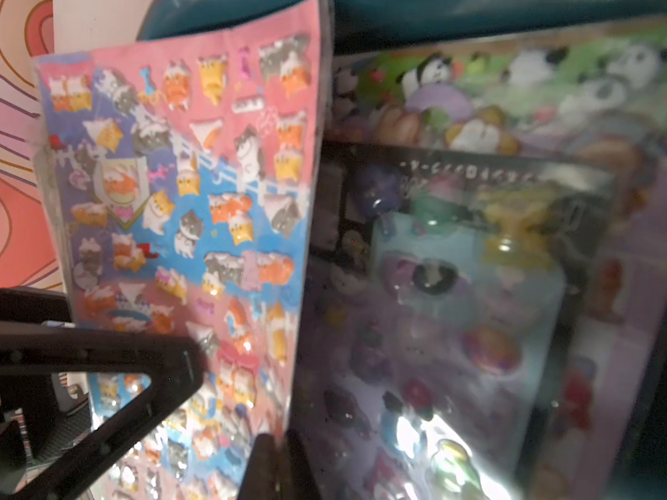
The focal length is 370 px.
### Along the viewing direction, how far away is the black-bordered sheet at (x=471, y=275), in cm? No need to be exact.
9

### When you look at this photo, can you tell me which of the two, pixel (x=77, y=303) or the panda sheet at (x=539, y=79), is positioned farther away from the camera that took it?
pixel (x=77, y=303)

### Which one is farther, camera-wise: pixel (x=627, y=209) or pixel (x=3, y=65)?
pixel (x=3, y=65)

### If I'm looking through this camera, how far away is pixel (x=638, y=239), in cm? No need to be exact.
8

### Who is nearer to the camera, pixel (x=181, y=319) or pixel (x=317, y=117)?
pixel (x=317, y=117)

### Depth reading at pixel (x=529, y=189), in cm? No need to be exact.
8

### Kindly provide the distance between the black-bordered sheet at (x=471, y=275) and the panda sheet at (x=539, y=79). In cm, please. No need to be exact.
4

